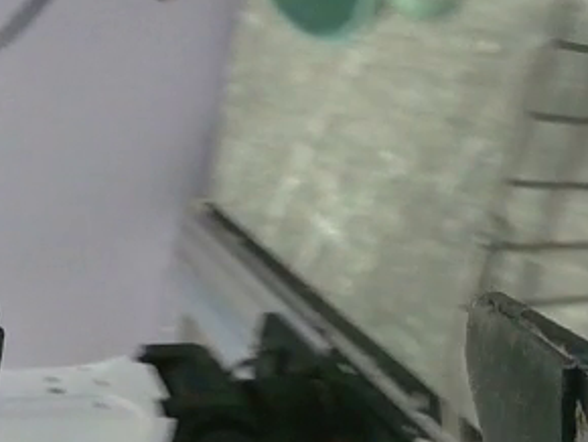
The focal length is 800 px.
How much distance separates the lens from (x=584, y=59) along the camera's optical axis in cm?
40.9

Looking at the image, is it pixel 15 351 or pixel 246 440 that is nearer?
pixel 246 440

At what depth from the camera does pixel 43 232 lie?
2.465 feet

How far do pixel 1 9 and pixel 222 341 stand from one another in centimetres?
35.1

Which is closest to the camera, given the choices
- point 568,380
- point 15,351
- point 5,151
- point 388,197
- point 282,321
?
point 568,380

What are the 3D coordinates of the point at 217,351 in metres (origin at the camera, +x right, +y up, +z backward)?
(-0.072, -0.122, -0.748)

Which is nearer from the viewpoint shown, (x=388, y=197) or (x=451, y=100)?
(x=451, y=100)

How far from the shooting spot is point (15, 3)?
65.7cm

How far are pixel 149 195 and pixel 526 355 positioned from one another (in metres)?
0.692

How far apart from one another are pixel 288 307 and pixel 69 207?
25.1 centimetres

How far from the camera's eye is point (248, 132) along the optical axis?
2.310 feet

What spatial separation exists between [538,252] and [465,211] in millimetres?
59

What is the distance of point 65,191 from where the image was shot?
2.445 feet

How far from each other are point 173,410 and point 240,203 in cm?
26.7

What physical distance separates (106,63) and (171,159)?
118 millimetres

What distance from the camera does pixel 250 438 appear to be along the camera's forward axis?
20.63 inches

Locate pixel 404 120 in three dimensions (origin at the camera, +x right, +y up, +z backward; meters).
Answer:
(0.072, 0.066, -0.527)

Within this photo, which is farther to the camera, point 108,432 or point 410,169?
point 410,169

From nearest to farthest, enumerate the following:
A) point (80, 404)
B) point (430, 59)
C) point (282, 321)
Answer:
1. point (80, 404)
2. point (430, 59)
3. point (282, 321)

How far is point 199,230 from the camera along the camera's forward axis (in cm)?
78.1

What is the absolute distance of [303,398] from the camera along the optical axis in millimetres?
562

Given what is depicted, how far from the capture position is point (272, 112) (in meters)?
0.669

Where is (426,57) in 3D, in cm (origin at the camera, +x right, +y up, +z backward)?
(8.4, 10.4, -50.9)
